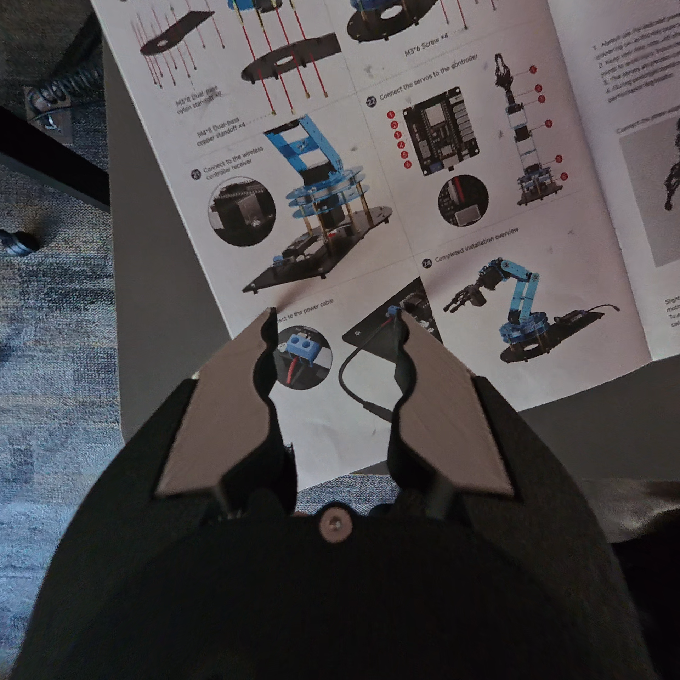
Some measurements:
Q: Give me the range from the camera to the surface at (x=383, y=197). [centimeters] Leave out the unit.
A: 15.0
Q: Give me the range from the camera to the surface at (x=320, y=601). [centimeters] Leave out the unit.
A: 4.3
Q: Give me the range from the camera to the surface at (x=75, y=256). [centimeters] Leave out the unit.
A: 83.5
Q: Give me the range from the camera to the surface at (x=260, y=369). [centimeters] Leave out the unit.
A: 9.5
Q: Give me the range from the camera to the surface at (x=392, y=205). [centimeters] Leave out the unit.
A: 15.0
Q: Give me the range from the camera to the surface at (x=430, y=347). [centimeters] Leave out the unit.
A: 10.6
